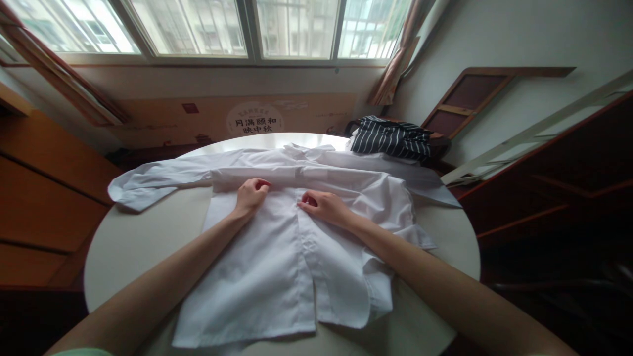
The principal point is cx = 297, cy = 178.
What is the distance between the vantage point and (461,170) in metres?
1.031

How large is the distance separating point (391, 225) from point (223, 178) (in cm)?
39.3

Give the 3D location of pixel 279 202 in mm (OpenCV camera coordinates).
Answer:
(-42, 72, 358)

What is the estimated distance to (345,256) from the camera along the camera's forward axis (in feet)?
0.743

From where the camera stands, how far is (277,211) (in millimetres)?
335

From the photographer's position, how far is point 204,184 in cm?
40.1

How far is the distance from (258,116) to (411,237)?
1.591 meters

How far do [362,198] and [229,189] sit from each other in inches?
12.27

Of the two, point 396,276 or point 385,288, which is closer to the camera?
point 385,288

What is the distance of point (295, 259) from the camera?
252mm

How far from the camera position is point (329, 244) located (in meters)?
0.246

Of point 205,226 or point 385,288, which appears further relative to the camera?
point 205,226

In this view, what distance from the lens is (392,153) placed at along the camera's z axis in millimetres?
385

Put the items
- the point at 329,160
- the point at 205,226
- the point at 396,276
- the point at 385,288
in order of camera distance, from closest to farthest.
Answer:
the point at 385,288, the point at 396,276, the point at 205,226, the point at 329,160

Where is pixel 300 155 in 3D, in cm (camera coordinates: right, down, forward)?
(0.7, -9.7, 49.6)

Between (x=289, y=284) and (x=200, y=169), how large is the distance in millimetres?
415

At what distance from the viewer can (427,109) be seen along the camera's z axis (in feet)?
4.733

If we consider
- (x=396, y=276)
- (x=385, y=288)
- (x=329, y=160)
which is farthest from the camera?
(x=329, y=160)

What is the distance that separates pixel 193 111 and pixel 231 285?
63.62 inches

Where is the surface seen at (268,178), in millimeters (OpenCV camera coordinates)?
(-76, 0, 395)

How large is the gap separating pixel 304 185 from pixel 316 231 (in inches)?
6.19

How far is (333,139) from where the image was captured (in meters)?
1.747
